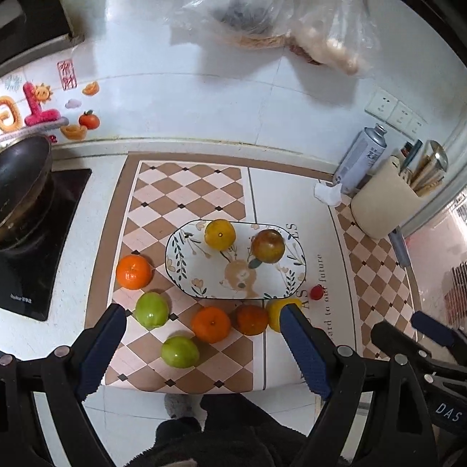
> Find the true width of the green fruit near (150, 311).
approximately 0.057 m
> Quick one: is the yellow citrus near (218, 235) under 0.04 m wide? Reply YES or NO.
NO
> Tell me the distance from the viewpoint to the green fruit near (150, 311).
approximately 0.328 m
> Estimate how far from the lens the yellow citrus near (218, 235) is.
approximately 0.387 m
